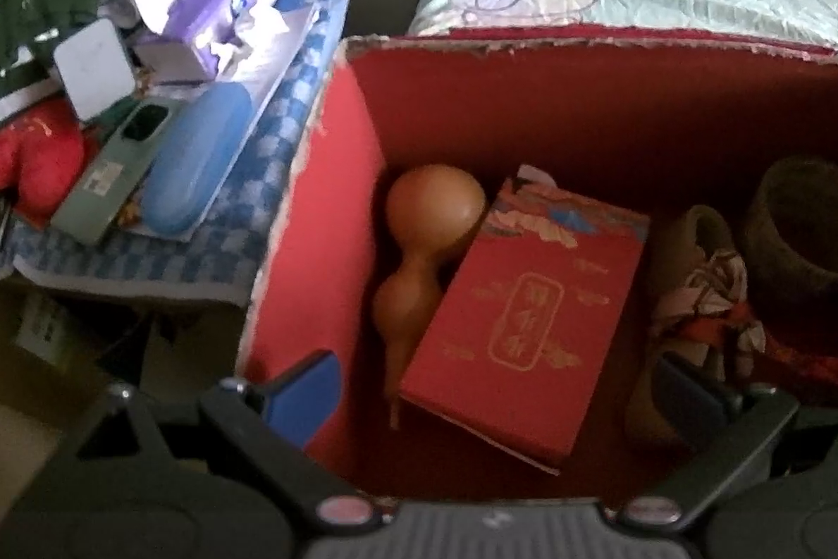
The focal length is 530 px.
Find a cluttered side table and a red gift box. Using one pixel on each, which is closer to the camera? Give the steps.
Cluttered side table: at (253, 213), depth: about 35.1 cm
Red gift box: at (528, 319), depth: about 23.2 cm
Compare the depths: 23.2 < 35.1
Closer to the camera: red gift box
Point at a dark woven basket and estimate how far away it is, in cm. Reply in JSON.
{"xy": [813, 228], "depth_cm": 27.7}
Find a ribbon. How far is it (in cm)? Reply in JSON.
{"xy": [704, 284], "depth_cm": 23.4}
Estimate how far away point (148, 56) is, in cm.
41.5
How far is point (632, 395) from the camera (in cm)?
23.4
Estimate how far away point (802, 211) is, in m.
0.276
